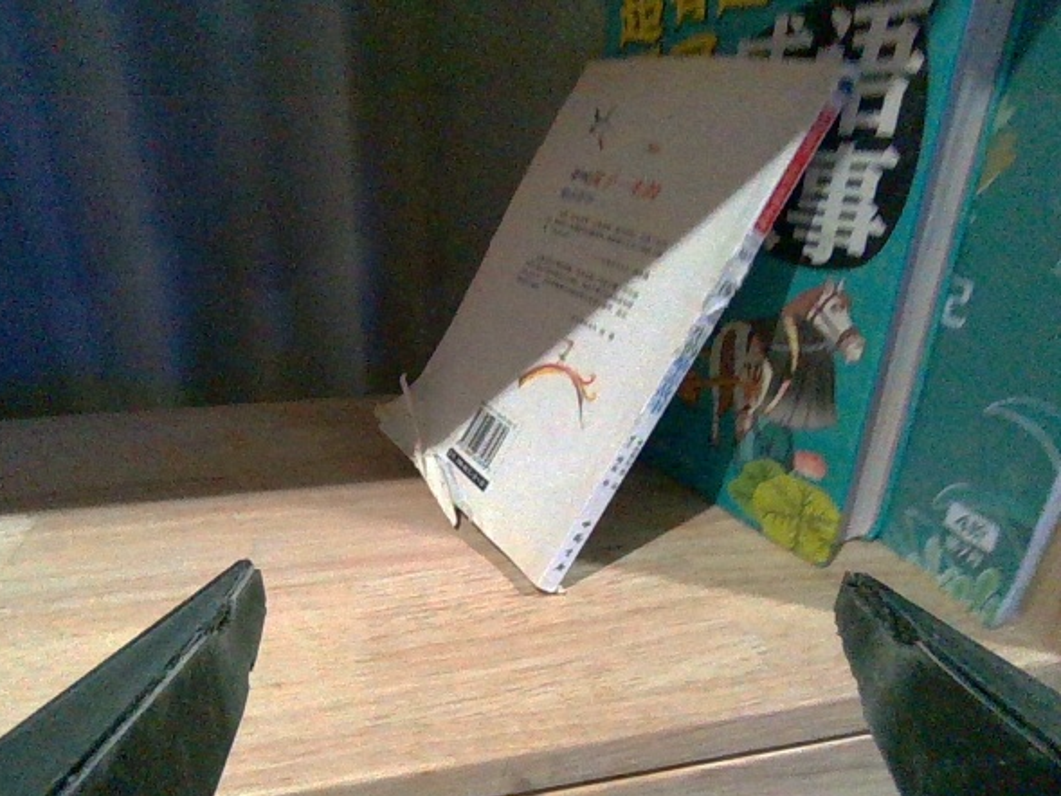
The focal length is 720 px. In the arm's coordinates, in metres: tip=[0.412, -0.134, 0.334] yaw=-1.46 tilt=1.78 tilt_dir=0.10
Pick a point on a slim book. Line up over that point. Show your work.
Slim book: at (989, 433)
Spot straight below the gripper: below the image
Gap right in the image ≈ 0.160 m
Gap up in the image ≈ 0.134 m
Image right, in the arm's axes = (cos(yaw), sin(yaw)) = (cos(-1.46), sin(-1.46)) = (0.111, -0.994)
Image up, in the arm's axes = (-sin(yaw), cos(yaw)) = (0.994, 0.111)
Move = gap right · image right + gap up · image up = 0.160 · (0.111, -0.994) + 0.134 · (0.994, 0.111) = (0.151, -0.144) m
New position = tip + move = (0.412, -0.134) + (0.151, -0.144) = (0.563, -0.278) m
Length of the move = √(0.151² + (-0.144)²) = 0.209 m
Lined up before moving (within 0.02 m)? 0.209 ≥ 0.02, so no
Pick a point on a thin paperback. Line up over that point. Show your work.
Thin paperback: at (629, 325)
Spot straight below the gripper: below the image
Gap right in the image ≈ 0.045 m
Gap up in the image ≈ 0.169 m
Image right, in the arm's axes = (cos(yaw), sin(yaw)) = (cos(-1.46), sin(-1.46)) = (0.111, -0.994)
Image up, in the arm's axes = (-sin(yaw), cos(yaw)) = (0.994, 0.111)
Move = gap right · image right + gap up · image up = 0.045 · (0.111, -0.994) + 0.169 · (0.994, 0.111) = (0.173, -0.026) m
New position = tip + move = (0.412, -0.134) + (0.173, -0.026) = (0.585, -0.160) m
Length of the move = √(0.173² + (-0.026)²) = 0.175 m
Lined up before moving (within 0.02 m)? 0.175 ≥ 0.02, so no
